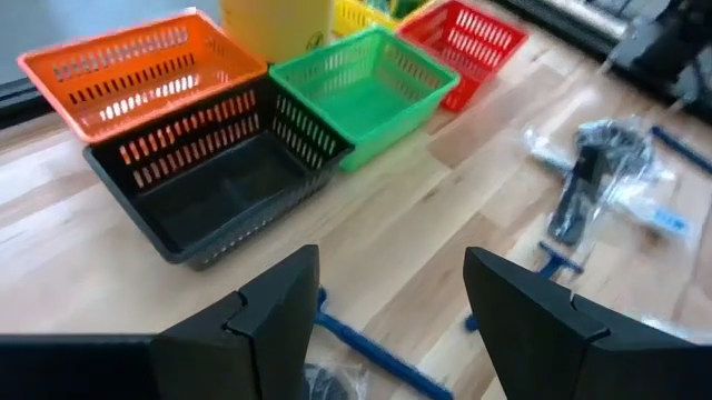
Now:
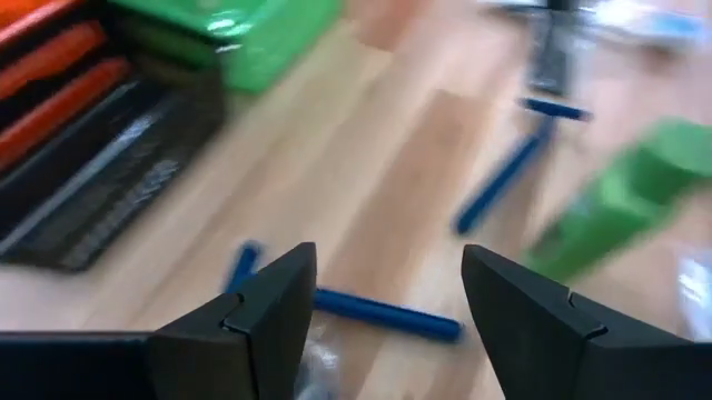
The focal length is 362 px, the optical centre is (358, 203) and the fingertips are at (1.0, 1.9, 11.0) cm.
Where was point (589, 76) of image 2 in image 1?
[593, 237]
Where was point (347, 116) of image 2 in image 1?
[408, 211]
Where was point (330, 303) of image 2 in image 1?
[364, 348]
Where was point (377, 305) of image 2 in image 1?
[397, 360]
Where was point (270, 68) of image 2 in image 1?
[362, 158]
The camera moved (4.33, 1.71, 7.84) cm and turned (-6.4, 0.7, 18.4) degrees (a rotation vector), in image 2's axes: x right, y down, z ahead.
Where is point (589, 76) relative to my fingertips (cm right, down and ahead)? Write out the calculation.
Same point in image 1: (593, 237)
Lens distortion: small
Without the rotation = (593, 237) rotated by (6.4, -0.7, -18.4) degrees = (581, 122)
Parallax in y = 122 − 76 = 46 px
Pixels from centre = 122 − 203 = -81 px
Depth = (focal length × move down − pixels from centre × move ahead) ÷ parallax = (362 × 1.71 − (-81) × 7.84) ÷ 46 = (619.02 − (-635.04)) ÷ 46 = 1254.06 ÷ 46 = 27.3 cm
Right of the camera ≈ 17.7 cm
Down from the camera ≈ -9.7 cm
Offset = (right, down, depth) − fingertips = (17.7, -9.7, 27.3) − (1.0, 1.9, 11.0) = (16.7, -11.6, 16.3) cm
Between the fingers? no
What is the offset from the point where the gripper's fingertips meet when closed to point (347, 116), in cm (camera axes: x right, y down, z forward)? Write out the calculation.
Same point in image 1: (408, 211)
Lens distortion: small
Without the rotation = (408, 211) rotated by (6.4, -0.7, -18.4) degrees = (397, 156)
Parallax in x = 397 − 347 = 50 px
Pixels from centre = 397 − 358 = 39 px
Depth = (focal length × move right − pixels from centre × move ahead) ÷ parallax = (362 × 4.33 − 39 × 7.84) ÷ 50 = (1567.46 − 305.76) ÷ 50 = 1261.7 ÷ 50 = 25.2 cm
Right of the camera = (x − centre x) × depth ÷ focal length = (347 − 358) × 25.2 ÷ 362 = -0.8 cm
Down from the camera = (y − centre y) × depth ÷ focal length = (116 − 203) × 25.2 ÷ 362 = -6.1 cm
Offset = (right, down, depth) − fingertips = (-0.8, -6.1, 25.2) − (1.0, 1.9, 11.0) = (-1.8, -8.0, 14.2) cm
Between the fingers? no
